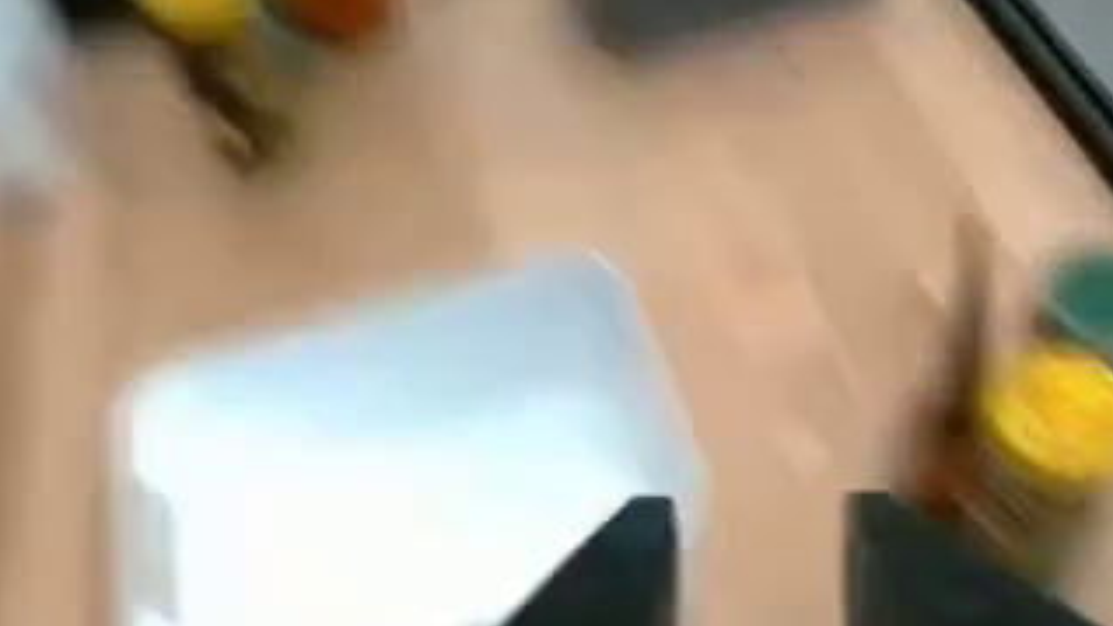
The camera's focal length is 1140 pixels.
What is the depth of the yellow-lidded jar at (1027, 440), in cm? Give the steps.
Physical size ~ 4.6 cm
Opposite edges: (982, 407), (1101, 494)
Size in pixels = sqrt((1101 - 982)**2 + (494 - 407)**2) = 147 px
Depth = focal length * physical size / size in pixels = 1140 * 4.6 / 147 = 35.7 cm
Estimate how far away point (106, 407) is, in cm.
52.0
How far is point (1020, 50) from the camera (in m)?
0.613
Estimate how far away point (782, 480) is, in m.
0.472
